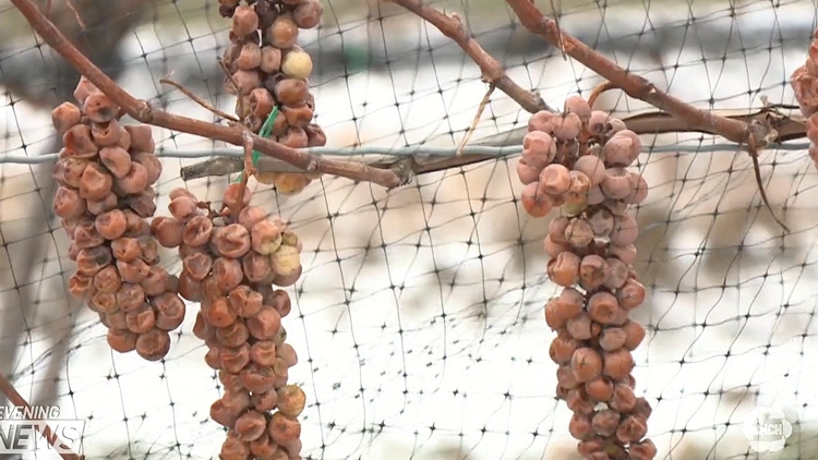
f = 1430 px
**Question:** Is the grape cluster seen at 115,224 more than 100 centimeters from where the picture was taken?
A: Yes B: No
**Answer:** B: No

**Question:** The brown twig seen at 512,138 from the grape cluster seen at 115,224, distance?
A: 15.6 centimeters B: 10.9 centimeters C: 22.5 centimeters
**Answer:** C: 22.5 centimeters

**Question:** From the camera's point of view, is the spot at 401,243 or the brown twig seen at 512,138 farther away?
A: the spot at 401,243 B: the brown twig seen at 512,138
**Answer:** A: the spot at 401,243

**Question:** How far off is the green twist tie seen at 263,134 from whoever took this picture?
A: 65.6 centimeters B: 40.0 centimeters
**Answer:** A: 65.6 centimeters

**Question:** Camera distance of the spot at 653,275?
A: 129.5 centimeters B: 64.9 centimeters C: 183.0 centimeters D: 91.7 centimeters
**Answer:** D: 91.7 centimeters

